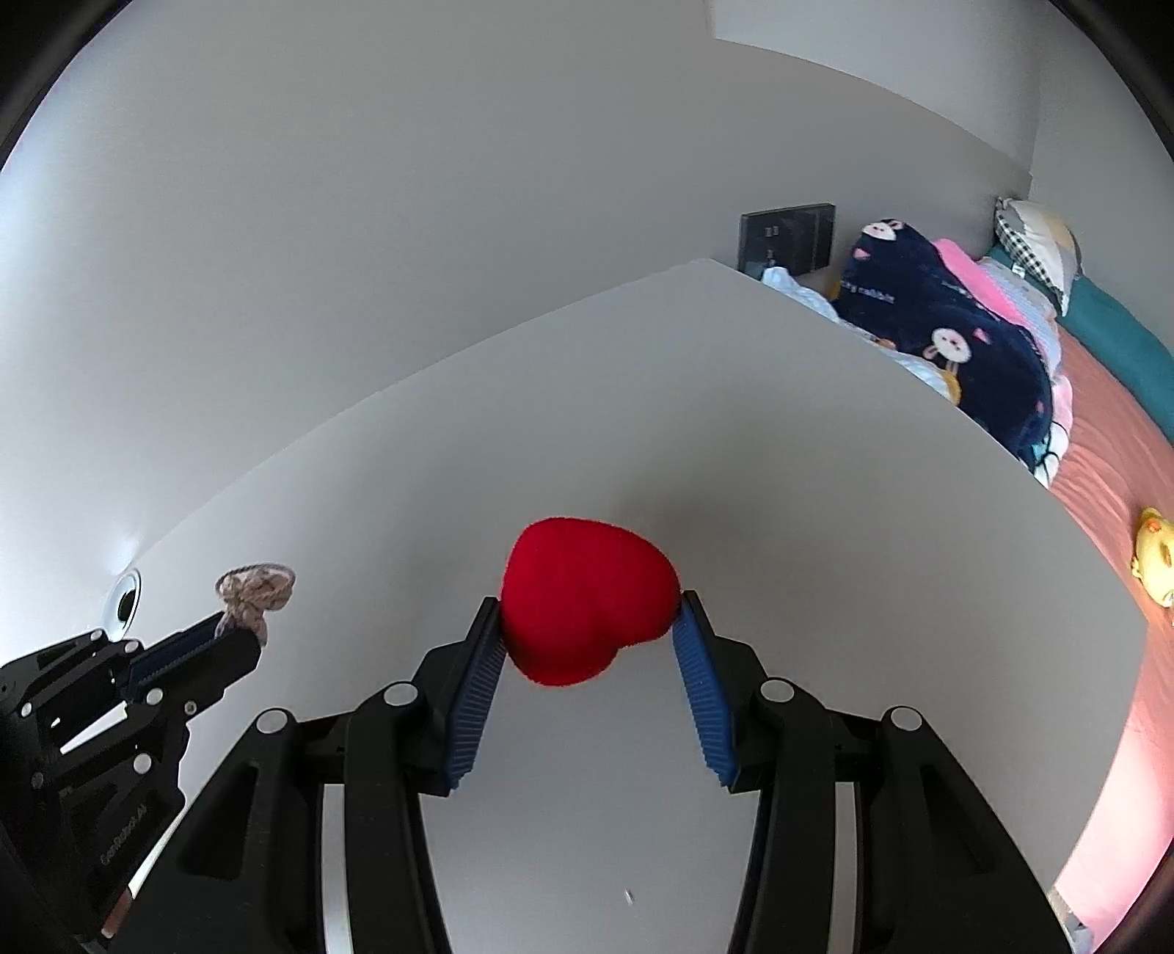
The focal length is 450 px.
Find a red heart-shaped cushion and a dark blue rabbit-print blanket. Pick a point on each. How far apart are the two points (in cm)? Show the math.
Red heart-shaped cushion: pixel (585, 588), depth ≈ 11.0 cm
Dark blue rabbit-print blanket: pixel (899, 293), depth ≈ 36.6 cm
Difference across the image ≈ 41.4 cm
Depth difference = 36.6 - 11.0 = 25.6 cm
Distance = √(difference across the image² + depth difference²) = √(41.4² + 25.6²) = 48.7 cm
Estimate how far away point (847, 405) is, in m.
0.24
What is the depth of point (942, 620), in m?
0.15
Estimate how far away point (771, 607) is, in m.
0.17
